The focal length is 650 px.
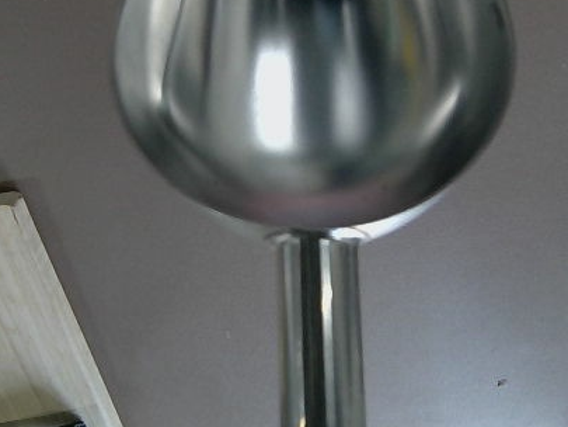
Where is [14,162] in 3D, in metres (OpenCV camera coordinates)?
(-0.148, -0.028, 0.352)

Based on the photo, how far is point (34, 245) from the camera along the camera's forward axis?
14.43 inches

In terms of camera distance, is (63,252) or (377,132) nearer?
(377,132)

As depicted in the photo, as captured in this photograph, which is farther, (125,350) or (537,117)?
(125,350)

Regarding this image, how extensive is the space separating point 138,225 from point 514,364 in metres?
0.268

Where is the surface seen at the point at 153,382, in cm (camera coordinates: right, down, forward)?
(-8.9, 11.6, 44.3)

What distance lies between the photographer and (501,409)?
1.534 ft

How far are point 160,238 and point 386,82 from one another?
29.6 centimetres

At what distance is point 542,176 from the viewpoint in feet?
1.210

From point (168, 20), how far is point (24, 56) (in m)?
0.245

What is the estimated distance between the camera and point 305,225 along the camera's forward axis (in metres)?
0.105

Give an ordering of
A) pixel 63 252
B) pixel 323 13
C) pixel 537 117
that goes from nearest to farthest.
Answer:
pixel 323 13 → pixel 537 117 → pixel 63 252

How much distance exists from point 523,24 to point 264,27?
26.2 cm

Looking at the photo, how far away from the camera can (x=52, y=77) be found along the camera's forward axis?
328 mm

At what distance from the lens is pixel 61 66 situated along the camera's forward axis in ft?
1.067

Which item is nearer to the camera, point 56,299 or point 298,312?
point 298,312

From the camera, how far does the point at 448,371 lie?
0.446 m

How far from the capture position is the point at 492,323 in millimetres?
425

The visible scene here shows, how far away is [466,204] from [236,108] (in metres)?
0.296

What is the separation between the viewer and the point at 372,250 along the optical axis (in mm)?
391

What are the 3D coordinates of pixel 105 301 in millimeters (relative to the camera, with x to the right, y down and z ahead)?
(-112, 55, 404)

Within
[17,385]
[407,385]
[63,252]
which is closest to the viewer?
[63,252]

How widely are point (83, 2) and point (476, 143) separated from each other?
25.2 cm
